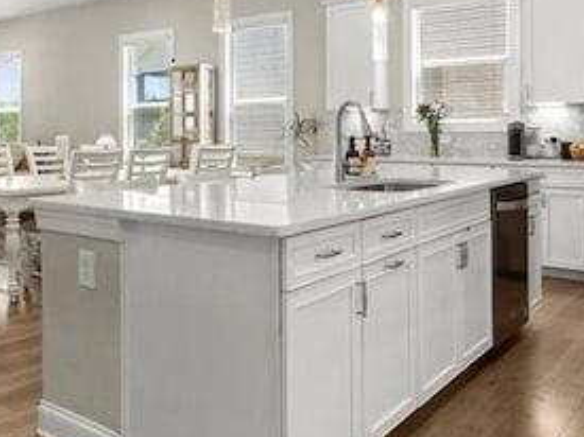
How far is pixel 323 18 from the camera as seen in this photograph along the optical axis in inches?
268

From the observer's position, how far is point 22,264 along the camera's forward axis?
4.41 m

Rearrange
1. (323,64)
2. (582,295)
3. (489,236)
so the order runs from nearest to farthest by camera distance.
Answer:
(489,236) → (582,295) → (323,64)

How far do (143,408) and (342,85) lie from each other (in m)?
4.74

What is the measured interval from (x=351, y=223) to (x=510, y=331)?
1856mm

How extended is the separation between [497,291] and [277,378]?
6.33 ft

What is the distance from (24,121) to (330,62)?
221 inches

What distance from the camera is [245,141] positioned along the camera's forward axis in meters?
7.55

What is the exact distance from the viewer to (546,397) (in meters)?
3.20

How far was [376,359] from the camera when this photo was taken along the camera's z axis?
2.45 metres

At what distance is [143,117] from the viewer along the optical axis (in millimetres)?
8705

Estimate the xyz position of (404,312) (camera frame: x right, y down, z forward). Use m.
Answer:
(0.39, 0.33, 2.63)

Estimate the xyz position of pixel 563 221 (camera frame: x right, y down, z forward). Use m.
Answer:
(1.93, -0.01, 5.42)

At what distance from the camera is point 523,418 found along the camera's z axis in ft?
9.76

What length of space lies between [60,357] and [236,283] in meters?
0.89

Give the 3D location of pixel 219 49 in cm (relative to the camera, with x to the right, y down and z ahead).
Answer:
(-83, -194, 764)

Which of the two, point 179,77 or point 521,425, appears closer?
point 521,425

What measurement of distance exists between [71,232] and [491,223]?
2.04 metres

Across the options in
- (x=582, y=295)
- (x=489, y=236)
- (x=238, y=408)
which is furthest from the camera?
(x=582, y=295)

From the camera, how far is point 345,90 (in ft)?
21.3

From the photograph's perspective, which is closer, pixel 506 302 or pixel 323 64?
pixel 506 302

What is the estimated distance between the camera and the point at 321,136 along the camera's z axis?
696cm

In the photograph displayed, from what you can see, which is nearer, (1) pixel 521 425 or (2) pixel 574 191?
(1) pixel 521 425
